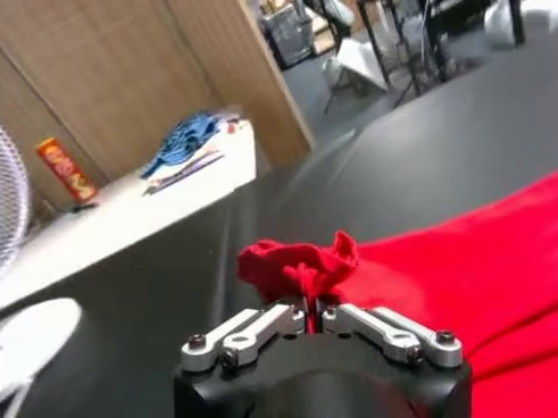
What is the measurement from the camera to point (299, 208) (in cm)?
49.7

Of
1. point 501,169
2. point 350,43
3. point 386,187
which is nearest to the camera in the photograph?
point 501,169

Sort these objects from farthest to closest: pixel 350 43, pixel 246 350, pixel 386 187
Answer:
1. pixel 350 43
2. pixel 386 187
3. pixel 246 350

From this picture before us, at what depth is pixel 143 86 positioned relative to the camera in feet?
4.237

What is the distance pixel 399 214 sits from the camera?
15.24 inches

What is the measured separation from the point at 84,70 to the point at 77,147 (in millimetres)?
254

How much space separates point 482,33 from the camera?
3112mm

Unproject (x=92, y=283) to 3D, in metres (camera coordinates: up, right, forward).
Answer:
(-0.124, -0.310, 0.632)

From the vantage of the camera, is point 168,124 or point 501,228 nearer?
point 501,228

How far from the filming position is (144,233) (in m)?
0.723

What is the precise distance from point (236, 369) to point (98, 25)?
133.5 centimetres

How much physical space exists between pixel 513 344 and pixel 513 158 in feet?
0.698

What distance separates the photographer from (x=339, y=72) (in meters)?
3.626

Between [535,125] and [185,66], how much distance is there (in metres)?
1.160

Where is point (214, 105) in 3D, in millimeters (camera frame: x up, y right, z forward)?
(375, -233, 1364)

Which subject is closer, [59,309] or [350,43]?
[59,309]

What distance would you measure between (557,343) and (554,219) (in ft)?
0.303

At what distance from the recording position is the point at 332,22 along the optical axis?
11.978 feet

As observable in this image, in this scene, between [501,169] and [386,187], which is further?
[386,187]

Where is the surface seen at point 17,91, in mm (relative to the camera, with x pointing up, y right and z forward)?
(368, -819, 1198)

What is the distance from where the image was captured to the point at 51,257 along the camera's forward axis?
88.7 centimetres

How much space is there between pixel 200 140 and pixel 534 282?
0.777 m

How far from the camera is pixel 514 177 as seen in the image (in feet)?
1.139
